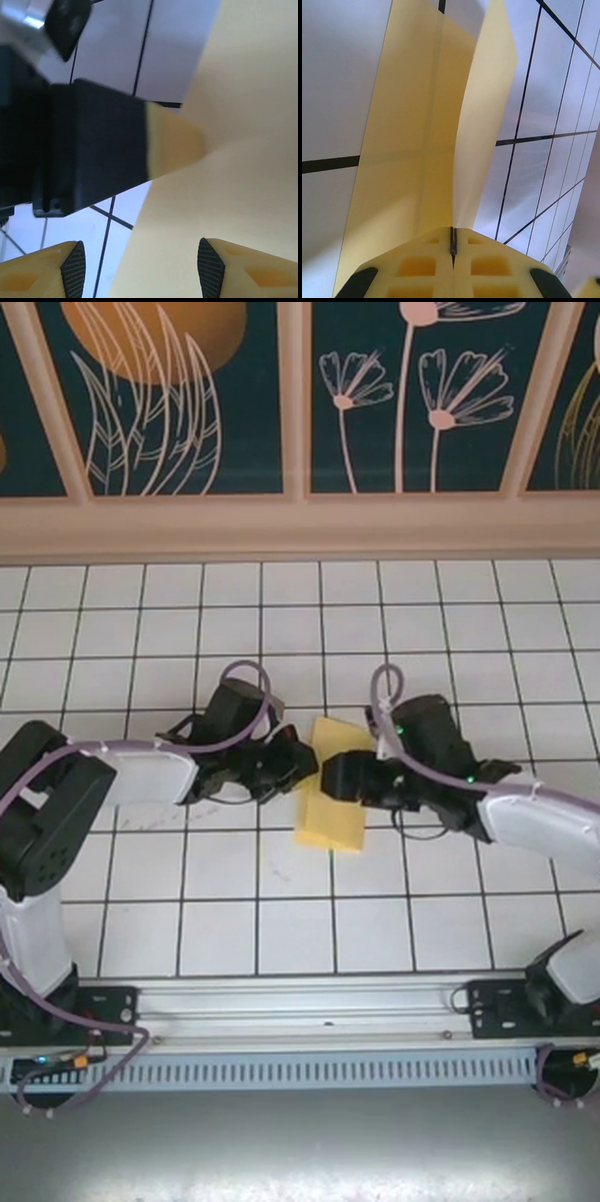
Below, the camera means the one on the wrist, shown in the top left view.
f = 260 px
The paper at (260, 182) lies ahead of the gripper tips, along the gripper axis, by 6 cm.
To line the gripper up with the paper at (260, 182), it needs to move 7 cm to the right.
